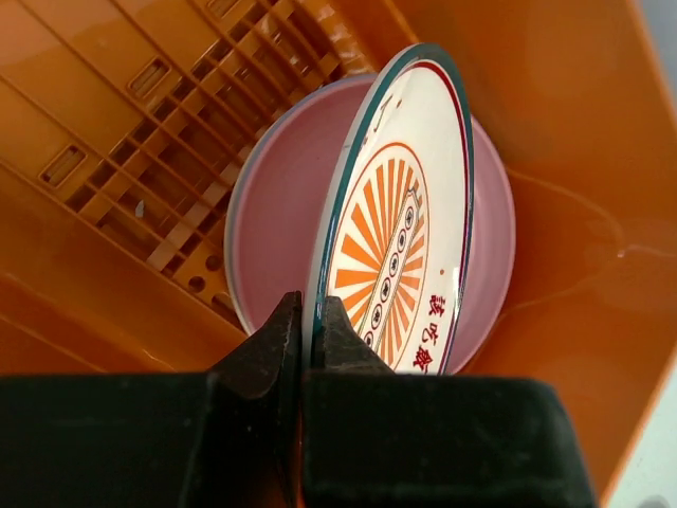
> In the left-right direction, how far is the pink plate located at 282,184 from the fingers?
Roughly 1.8 centimetres left for the pink plate located at 282,184.
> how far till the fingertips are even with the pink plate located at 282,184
7.1 centimetres more.
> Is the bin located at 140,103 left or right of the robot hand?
left
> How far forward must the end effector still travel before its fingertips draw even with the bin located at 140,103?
11.8 centimetres.
